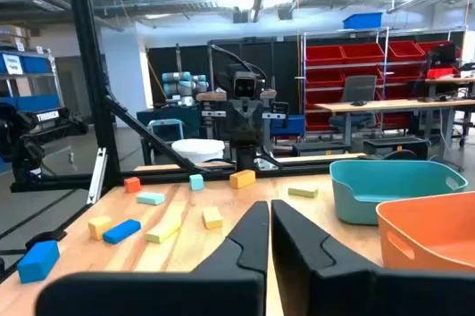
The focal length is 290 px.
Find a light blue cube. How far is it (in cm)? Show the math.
Position in the image: (147, 197)
Opposite edges: (136, 197), (164, 199)
Span in pixels = sqrt((164 - 136)^2 + (199 - 197)^2) = 28 px
Physical span: about 6.6 cm
Distance = focal length * physical span / span in pixels = 290 * 6.6 / 28 = 68.4 cm
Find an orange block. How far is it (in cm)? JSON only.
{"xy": [243, 178], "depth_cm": 70.9}
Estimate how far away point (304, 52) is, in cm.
416.9
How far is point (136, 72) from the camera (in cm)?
501.1
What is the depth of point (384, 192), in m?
0.610
